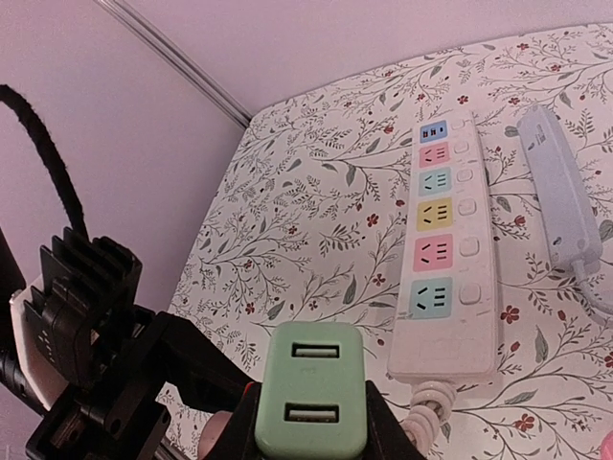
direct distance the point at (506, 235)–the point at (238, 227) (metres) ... 0.420
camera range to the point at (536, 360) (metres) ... 0.209
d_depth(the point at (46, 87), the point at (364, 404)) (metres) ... 0.364
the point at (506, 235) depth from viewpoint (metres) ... 0.279
